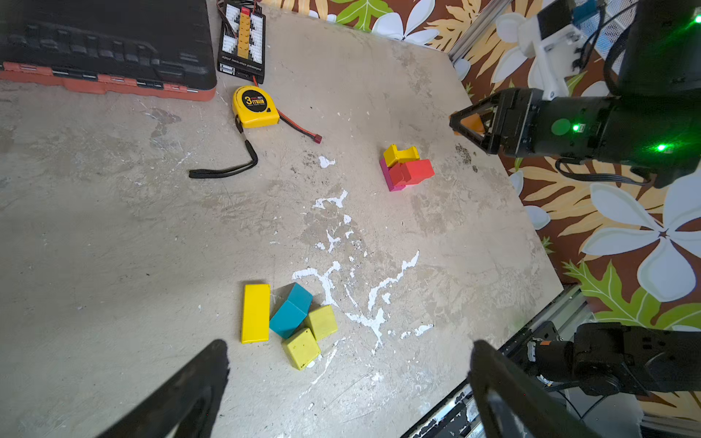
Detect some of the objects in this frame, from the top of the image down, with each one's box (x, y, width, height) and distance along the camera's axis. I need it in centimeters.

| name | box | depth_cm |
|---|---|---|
| black tool case | [0, 0, 217, 100] | 28.6 |
| yellow tape measure | [232, 86, 48, 43] | 35.4 |
| yellow bridge block | [384, 144, 36, 24] | 43.6 |
| red block | [389, 160, 46, 26] | 40.8 |
| yellow rectangular block | [241, 284, 30, 59] | 27.5 |
| teal block | [270, 284, 43, 55] | 28.8 |
| yellow cube | [304, 305, 34, 37] | 29.3 |
| yellow cube | [283, 328, 38, 42] | 27.5 |

